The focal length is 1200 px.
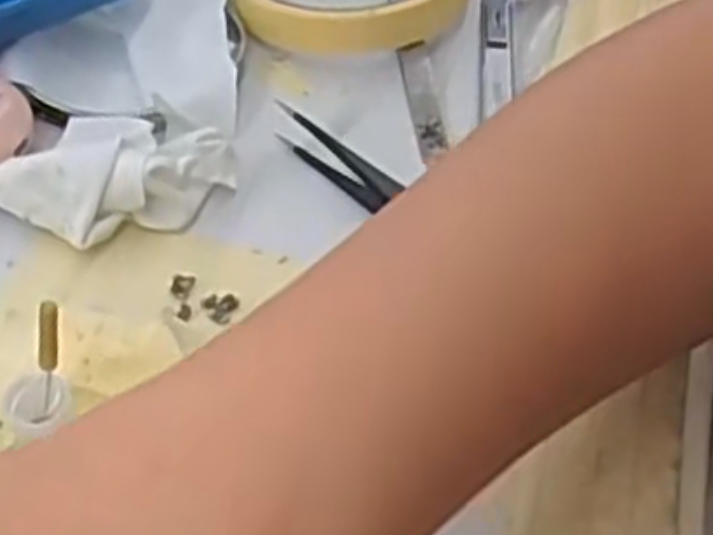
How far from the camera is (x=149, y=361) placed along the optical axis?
282mm

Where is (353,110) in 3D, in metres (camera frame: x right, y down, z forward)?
(-0.001, -0.053, 0.400)

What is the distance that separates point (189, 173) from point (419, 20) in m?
0.108

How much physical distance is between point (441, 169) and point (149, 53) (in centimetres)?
19.3

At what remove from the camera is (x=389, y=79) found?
41.0 centimetres

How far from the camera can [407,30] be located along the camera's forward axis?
0.414m

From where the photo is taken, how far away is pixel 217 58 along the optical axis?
408 mm

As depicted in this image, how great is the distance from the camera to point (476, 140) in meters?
0.259

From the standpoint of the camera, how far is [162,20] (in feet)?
1.387

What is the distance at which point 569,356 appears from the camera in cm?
24.1

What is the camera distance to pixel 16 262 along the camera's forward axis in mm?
349

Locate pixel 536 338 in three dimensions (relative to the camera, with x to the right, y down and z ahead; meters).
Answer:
(0.035, 0.014, 0.238)

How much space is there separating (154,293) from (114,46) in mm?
125

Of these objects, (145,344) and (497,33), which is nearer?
(145,344)

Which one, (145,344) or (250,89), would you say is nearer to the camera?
(145,344)

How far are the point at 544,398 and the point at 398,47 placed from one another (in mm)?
211

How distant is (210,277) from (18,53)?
124mm

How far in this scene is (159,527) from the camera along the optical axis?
0.587ft

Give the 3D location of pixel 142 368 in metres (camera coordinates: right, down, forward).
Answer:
(-0.050, 0.023, 0.280)
